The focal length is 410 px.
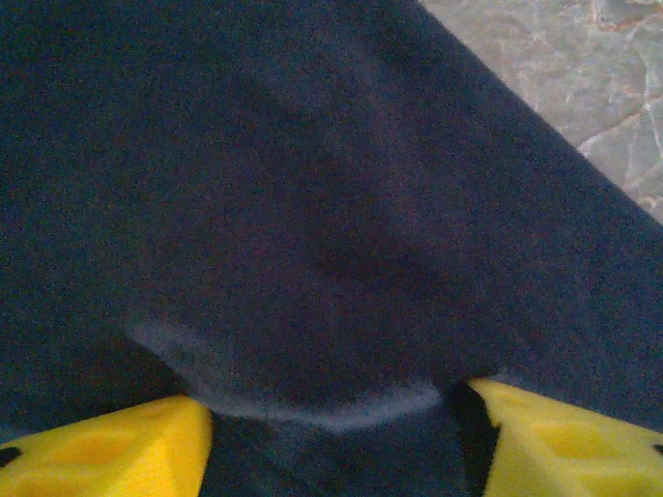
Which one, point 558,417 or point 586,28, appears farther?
point 586,28

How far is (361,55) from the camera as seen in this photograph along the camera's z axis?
88 millimetres

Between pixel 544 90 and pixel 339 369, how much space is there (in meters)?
0.081

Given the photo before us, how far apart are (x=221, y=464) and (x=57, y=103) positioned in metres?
0.085

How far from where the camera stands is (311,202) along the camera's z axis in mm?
89

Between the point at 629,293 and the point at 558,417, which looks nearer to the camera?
the point at 558,417

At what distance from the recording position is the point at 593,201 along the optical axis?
101 mm

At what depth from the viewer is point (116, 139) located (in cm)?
8.3

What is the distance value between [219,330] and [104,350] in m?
0.024

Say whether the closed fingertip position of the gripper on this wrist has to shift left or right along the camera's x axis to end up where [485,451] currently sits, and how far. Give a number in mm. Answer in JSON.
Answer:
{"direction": "right", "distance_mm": 29}

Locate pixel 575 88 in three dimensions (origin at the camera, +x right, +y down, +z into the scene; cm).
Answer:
(5.9, -3.8, 9.6)

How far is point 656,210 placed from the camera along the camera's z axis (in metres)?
0.105

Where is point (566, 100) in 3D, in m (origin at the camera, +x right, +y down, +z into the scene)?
(0.057, -0.035, 0.096)

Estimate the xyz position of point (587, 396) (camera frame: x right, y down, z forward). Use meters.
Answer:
(0.069, 0.039, 0.106)

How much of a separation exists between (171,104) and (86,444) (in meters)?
0.066

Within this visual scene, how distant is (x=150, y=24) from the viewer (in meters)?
0.081

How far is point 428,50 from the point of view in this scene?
89 millimetres

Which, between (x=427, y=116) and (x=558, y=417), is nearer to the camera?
(x=558, y=417)

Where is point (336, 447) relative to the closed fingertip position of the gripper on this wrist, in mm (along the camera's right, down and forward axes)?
(1, 12, 2)

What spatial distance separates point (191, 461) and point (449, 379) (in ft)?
0.200

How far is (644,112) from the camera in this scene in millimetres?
100

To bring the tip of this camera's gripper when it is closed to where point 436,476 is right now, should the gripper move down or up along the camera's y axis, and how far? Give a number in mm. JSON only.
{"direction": "down", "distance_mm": 22}

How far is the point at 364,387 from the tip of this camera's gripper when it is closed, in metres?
0.008

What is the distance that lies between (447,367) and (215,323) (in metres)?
0.056

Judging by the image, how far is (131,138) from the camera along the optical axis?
0.083 m
